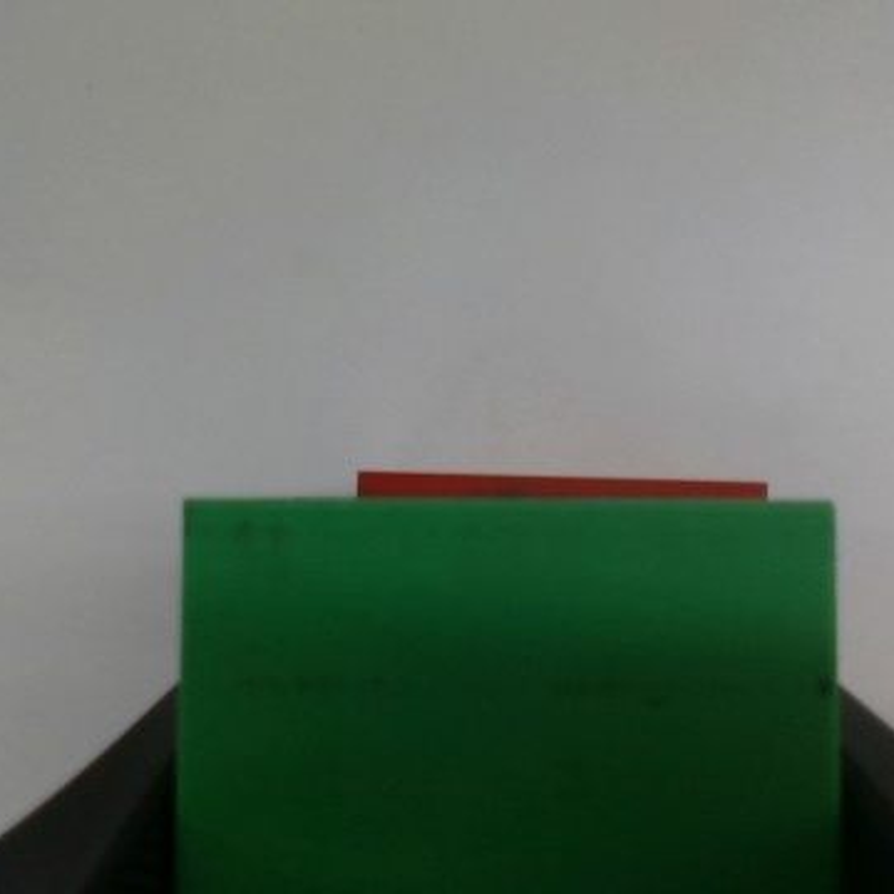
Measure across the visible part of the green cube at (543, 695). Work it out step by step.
Real size ≈ 4.9 cm
Edges: (180, 695), (838, 695)
Apparent size = 838 − 180 = 658 px
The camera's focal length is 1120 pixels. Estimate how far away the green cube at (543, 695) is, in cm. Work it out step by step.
Depth = focal length × real size / apparent size = 1120 × 4.9 / 658 = 8.3 cm
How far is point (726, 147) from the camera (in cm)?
17.7
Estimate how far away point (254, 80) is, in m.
0.18
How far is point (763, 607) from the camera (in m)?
0.08
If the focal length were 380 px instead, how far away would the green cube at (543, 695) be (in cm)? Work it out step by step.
Depth = focal length × real size / apparent size = 380 × 4.9 / 658 = 2.8 cm
